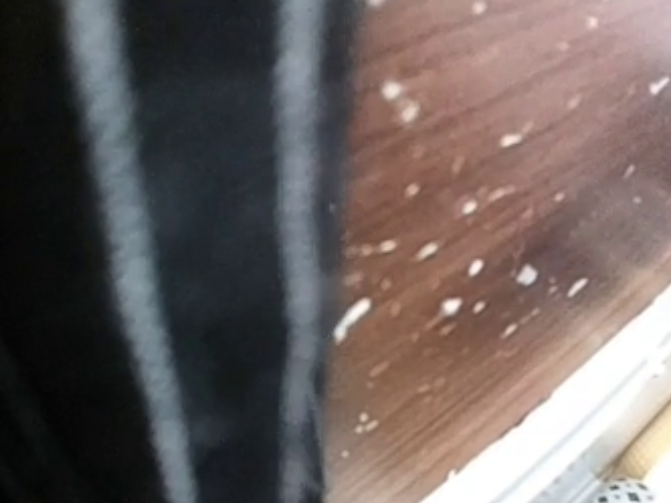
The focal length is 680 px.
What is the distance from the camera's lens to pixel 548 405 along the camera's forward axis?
0.687 feet

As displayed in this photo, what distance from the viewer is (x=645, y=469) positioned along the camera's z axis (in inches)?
24.54

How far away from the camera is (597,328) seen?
7.42 inches

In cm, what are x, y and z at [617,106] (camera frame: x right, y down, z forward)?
(4.4, -2.4, 10.0)

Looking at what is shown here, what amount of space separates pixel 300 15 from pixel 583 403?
243 millimetres

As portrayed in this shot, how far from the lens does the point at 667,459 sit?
2.071 ft

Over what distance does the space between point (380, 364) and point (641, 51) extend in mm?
63

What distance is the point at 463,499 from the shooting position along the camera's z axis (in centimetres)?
21.7

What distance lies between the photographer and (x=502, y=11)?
0.218ft

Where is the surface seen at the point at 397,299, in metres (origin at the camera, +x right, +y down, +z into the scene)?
(0.008, 0.006, 0.091)

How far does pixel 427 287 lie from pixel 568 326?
8.3 cm

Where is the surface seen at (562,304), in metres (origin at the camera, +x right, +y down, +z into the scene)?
(0.051, 0.011, 0.147)

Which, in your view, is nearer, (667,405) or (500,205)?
(500,205)

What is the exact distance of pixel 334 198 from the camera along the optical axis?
0.221 feet

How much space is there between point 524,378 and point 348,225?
11.1cm

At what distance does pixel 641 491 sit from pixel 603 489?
40 mm

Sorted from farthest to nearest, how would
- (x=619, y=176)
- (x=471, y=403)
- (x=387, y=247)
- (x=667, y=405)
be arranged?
(x=667, y=405), (x=471, y=403), (x=619, y=176), (x=387, y=247)

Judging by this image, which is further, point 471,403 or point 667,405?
point 667,405

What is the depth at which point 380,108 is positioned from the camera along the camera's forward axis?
0.208 feet

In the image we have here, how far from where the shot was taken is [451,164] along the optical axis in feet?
0.257

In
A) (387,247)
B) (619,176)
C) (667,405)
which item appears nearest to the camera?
(387,247)

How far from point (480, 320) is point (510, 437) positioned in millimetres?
101
